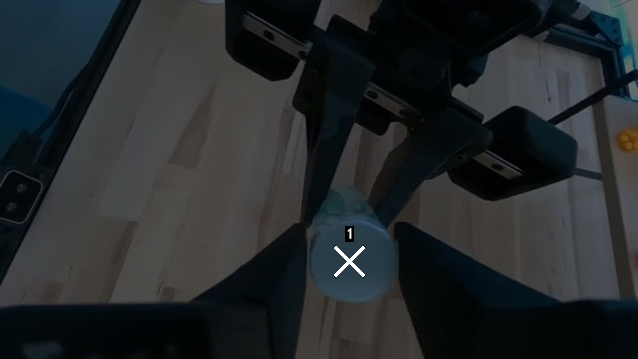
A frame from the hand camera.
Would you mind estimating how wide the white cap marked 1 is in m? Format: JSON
{"result_m": 0.026}
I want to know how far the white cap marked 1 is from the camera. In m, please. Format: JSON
{"result_m": 0.096}
